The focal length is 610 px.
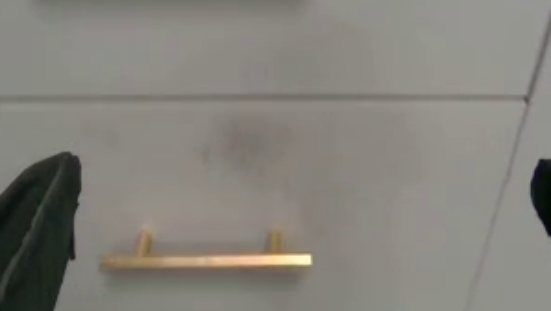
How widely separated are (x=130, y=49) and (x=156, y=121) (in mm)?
49

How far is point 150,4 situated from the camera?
0.32 metres

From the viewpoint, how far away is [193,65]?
346 mm

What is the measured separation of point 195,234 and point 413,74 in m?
0.18

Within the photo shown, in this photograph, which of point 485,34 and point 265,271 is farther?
point 265,271

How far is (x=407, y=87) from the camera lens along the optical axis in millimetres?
358

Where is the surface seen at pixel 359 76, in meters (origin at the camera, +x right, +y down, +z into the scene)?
(0.048, -0.045, 0.353)

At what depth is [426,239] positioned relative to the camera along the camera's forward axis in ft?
1.42

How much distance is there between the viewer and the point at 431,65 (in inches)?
13.76

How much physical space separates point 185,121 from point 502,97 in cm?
18.9

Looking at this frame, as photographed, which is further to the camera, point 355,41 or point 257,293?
point 257,293

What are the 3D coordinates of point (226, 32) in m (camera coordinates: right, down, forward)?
(-0.027, -0.067, 0.334)

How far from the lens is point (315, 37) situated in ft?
1.11

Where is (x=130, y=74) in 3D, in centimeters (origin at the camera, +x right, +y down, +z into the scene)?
(-8.3, -4.6, 34.8)

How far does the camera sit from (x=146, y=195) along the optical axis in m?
0.40

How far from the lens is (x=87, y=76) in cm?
34.8

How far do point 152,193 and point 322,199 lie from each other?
0.11 m

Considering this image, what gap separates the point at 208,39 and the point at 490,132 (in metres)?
0.18

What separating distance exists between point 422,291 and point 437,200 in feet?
0.31

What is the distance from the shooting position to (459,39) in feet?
1.11

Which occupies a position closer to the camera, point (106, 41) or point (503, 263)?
point (106, 41)
